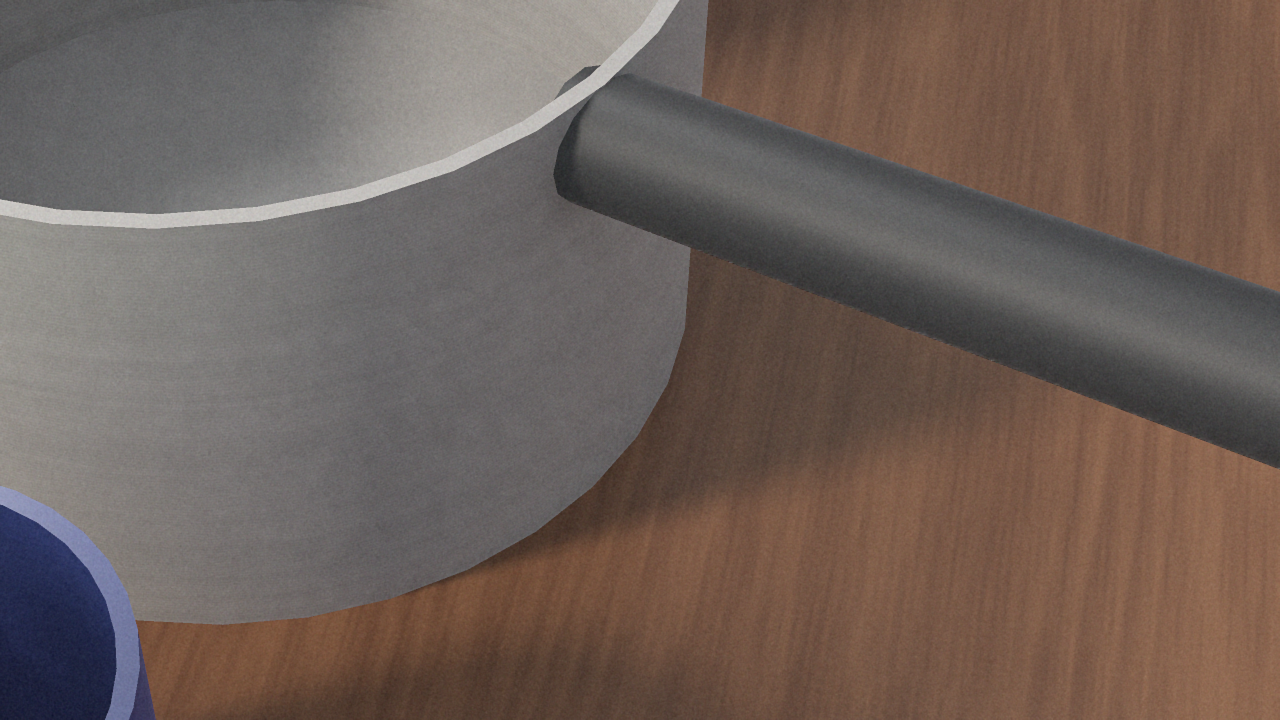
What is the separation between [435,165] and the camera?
0.397 meters

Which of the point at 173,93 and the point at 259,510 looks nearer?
the point at 259,510

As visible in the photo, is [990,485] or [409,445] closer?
[409,445]

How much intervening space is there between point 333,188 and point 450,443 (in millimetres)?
103

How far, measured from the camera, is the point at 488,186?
404mm

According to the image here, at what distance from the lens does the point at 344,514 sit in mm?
442

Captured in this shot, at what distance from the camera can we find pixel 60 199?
524 mm

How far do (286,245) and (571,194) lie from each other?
1.83 inches

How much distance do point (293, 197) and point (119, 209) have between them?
3.3 centimetres

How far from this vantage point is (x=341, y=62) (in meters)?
0.553

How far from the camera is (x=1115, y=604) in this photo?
1.519ft

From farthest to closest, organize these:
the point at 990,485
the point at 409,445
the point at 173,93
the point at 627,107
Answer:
the point at 173,93 > the point at 990,485 > the point at 409,445 > the point at 627,107

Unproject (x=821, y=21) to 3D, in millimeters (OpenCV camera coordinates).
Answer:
(38, -71, 570)

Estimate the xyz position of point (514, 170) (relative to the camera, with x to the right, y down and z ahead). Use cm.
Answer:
(-1.9, -2.8, 40.5)

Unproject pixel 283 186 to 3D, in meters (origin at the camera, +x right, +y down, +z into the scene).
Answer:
(-0.069, -0.034, 0.527)

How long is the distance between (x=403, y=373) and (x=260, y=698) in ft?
0.212

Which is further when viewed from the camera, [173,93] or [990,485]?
[173,93]

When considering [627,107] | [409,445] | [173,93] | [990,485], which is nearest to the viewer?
[627,107]

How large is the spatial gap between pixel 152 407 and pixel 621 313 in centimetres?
8.3

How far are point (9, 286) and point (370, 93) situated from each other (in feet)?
0.515

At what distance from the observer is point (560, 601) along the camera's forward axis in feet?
1.516

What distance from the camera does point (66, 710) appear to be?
0.405 metres

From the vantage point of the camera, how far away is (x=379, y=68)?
552mm
